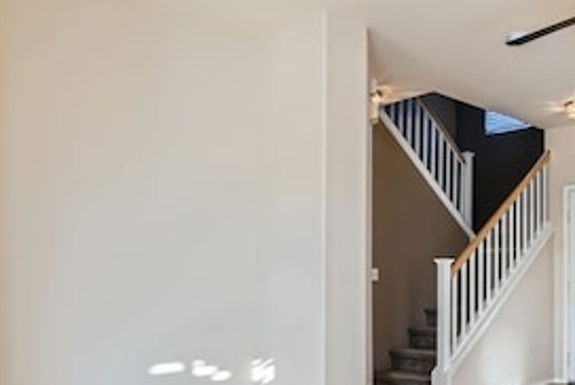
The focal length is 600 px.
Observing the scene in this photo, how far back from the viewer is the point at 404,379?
5.45 m

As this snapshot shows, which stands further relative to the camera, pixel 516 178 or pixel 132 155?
pixel 516 178

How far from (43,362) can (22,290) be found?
0.40 m

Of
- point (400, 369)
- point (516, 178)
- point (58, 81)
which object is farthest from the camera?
point (516, 178)

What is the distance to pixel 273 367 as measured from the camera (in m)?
4.10

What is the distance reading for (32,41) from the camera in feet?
12.3

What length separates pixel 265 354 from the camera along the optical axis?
13.7ft

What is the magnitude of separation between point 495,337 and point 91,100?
151 inches

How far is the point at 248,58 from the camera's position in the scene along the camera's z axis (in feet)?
14.6

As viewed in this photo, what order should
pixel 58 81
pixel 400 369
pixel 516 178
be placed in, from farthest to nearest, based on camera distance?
pixel 516 178
pixel 400 369
pixel 58 81

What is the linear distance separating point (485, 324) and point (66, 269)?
3.47 m

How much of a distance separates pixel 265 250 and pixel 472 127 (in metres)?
4.52

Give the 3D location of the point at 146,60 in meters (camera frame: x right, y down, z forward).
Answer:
(-0.79, -0.76, 4.09)

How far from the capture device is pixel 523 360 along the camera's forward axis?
5.57m

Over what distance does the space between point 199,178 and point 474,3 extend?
79.8 inches

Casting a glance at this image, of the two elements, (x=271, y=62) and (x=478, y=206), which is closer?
(x=271, y=62)

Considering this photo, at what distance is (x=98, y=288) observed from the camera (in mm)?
3749

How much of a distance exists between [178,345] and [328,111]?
174 cm

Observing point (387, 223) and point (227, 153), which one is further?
point (387, 223)

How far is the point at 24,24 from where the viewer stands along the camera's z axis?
3.74 m

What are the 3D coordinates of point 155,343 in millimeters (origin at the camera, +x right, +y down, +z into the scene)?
(-771, 937, 3877)

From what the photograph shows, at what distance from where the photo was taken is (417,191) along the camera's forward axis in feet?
22.9

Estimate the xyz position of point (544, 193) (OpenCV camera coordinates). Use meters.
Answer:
(2.79, -0.01, 6.22)
